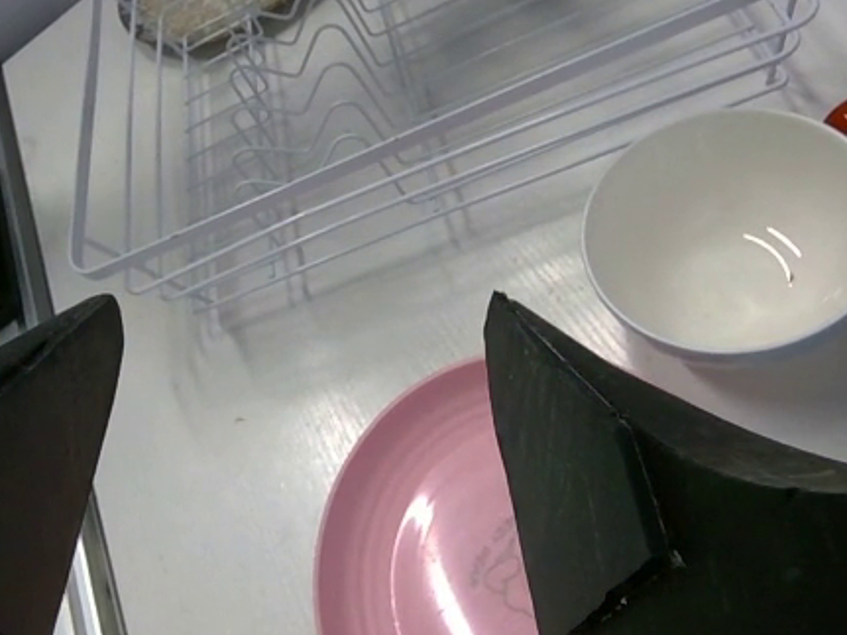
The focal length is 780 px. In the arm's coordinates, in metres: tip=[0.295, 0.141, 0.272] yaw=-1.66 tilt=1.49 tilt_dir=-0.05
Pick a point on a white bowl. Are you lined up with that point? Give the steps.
White bowl: pixel (737, 232)
Going straight down, the gripper lands at: (584, 564)
Gap right in the image ≈ 0.101 m
Gap up in the image ≈ 0.133 m
Image right, in the arm's axes = (cos(yaw), sin(yaw)) = (cos(-1.66), sin(-1.66)) = (-0.089, -0.996)
Image up, in the arm's axes = (-sin(yaw), cos(yaw)) = (0.996, -0.089)
Move = gap right · image right + gap up · image up = 0.101 · (-0.089, -0.996) + 0.133 · (0.996, -0.089) = (0.123, -0.112) m
Goal = tip + move = (0.295, 0.141) + (0.123, -0.112) = (0.418, 0.029) m
Length of the move = √(0.123² + (-0.112)²) = 0.166 m
Lined up (within 0.02 m)? 0.166 ≥ 0.02, so no
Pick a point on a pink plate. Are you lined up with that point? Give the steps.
Pink plate: pixel (423, 598)
Going straight down, the gripper lands at: (584, 564)
Gap right in the image ≈ -0.075 m
Gap up in the image ≈ -0.009 m
Image right, in the arm's axes = (cos(yaw), sin(yaw)) = (cos(-1.66), sin(-1.66)) = (-0.089, -0.996)
Image up, in the arm's axes = (-sin(yaw), cos(yaw)) = (0.996, -0.089)
Move = gap right · image right + gap up · image up = -0.075 · (-0.089, -0.996) + (-0.009) · (0.996, -0.089) = (-0.002, 0.076) m
Goal = tip + move = (0.295, 0.141) + (-0.002, 0.076) = (0.293, 0.217) m
Length of the move = √((-0.002)² + 0.076²) = 0.076 m
Lined up (within 0.02 m)? 0.076 ≥ 0.02, so no
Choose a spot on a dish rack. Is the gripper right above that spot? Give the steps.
Dish rack: pixel (462, 56)
Going straight down, the gripper lands at: (584, 564)
Gap right in the image ≈ -0.022 m
Gap up in the image ≈ 0.325 m
Image right, in the arm's axes = (cos(yaw), sin(yaw)) = (cos(-1.66), sin(-1.66)) = (-0.089, -0.996)
Image up, in the arm's axes = (-sin(yaw), cos(yaw)) = (0.996, -0.089)
Move = gap right · image right + gap up · image up = -0.022 · (-0.089, -0.996) + 0.325 · (0.996, -0.089) = (0.326, -0.007) m
Goal = tip + move = (0.295, 0.141) + (0.326, -0.007) = (0.621, 0.134) m
Length of the move = √(0.326² + (-0.007)²) = 0.326 m
Lined up (within 0.02 m)? 0.326 ≥ 0.02, so no
